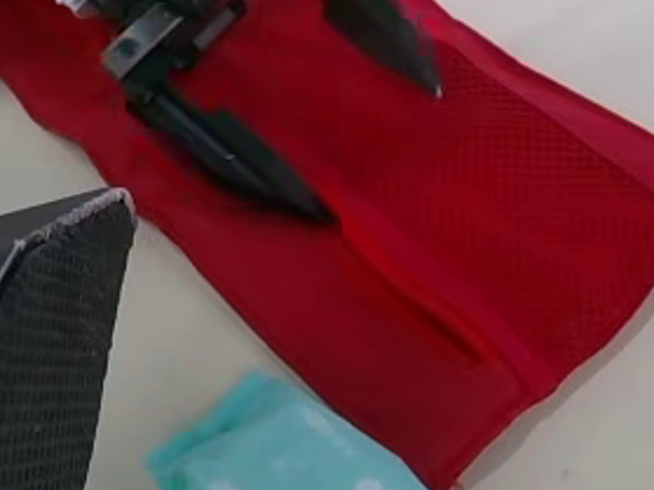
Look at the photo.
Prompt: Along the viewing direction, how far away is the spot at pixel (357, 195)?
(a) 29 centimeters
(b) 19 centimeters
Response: (a)

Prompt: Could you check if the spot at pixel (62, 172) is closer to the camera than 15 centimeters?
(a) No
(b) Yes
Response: (a)

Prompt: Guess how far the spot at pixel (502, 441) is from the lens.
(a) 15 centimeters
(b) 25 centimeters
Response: (b)

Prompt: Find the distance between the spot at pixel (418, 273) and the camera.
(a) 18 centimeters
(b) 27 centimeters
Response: (b)

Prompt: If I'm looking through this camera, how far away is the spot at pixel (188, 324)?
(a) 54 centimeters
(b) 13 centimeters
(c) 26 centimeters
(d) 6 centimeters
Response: (c)

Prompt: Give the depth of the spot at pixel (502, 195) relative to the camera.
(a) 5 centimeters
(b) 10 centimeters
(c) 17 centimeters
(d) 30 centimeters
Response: (d)

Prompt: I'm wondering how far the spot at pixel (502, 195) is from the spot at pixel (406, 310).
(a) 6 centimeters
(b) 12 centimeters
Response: (a)

